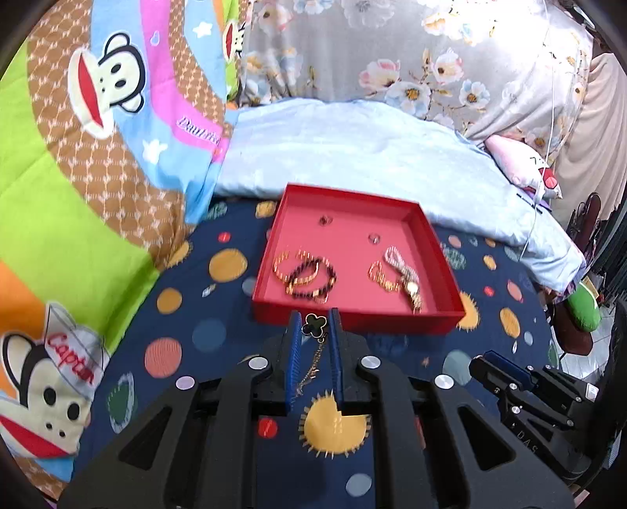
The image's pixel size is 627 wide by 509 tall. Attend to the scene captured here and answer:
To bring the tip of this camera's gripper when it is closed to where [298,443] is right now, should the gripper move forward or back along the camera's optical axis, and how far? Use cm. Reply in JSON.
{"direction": "forward", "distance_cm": 4.1}

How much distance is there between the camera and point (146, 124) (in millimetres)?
337

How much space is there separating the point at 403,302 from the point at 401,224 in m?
0.179

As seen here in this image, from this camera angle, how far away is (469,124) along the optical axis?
0.899 meters

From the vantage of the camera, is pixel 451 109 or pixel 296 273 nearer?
pixel 296 273

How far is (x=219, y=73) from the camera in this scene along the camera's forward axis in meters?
0.531

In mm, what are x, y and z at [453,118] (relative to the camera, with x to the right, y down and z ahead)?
(694, -673, 908)

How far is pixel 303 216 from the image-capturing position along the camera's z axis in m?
0.410

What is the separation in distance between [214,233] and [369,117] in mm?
862

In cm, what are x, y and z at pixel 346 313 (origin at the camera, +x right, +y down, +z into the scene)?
(3.2, 5.8, 23.1)

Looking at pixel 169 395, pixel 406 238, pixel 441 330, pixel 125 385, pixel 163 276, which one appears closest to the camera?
pixel 169 395

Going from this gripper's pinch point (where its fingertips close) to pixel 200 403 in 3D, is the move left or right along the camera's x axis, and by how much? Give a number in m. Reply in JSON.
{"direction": "left", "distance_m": 0.034}

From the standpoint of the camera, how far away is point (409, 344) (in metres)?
0.253

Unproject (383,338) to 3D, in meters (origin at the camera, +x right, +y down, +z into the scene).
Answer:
(0.079, 0.096, 0.255)

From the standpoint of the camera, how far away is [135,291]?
0.811 ft

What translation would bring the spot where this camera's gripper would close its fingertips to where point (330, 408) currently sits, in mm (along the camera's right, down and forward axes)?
(17, 115, 70)

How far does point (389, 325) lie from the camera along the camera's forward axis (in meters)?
0.247

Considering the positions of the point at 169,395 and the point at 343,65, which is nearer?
the point at 169,395

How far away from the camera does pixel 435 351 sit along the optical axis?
9.80 inches

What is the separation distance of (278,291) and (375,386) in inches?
9.28

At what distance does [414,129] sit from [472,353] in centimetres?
95.5

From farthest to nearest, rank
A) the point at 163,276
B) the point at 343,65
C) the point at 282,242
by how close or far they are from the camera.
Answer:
the point at 343,65
the point at 282,242
the point at 163,276

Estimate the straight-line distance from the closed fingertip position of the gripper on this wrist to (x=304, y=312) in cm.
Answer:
10.3

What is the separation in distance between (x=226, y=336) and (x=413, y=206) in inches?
14.48

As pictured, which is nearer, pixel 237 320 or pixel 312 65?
pixel 237 320

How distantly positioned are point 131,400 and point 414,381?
27.0cm

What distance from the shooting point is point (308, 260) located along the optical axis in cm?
32.3
